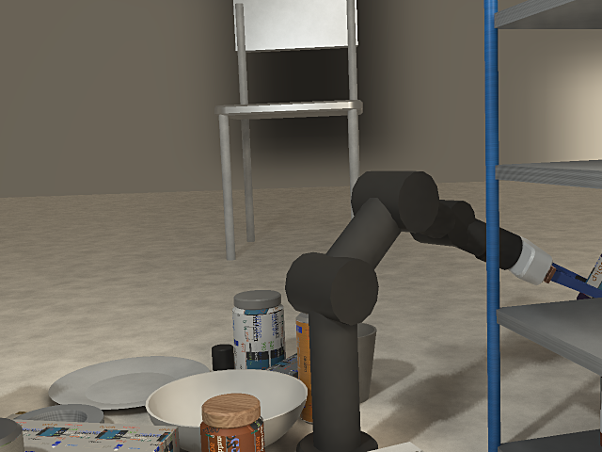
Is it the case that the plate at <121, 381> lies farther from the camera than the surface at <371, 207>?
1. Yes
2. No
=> 1
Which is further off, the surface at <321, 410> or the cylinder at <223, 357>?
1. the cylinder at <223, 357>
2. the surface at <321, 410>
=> 1
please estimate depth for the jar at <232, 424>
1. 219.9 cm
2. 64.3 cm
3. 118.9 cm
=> 2
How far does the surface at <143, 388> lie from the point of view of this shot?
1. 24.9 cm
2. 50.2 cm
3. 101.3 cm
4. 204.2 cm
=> 3
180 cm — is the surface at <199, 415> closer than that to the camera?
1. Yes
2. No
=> 1
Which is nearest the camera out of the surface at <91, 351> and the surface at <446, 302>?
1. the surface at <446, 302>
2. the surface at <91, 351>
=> 2
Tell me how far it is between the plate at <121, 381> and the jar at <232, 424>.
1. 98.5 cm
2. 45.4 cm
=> 2
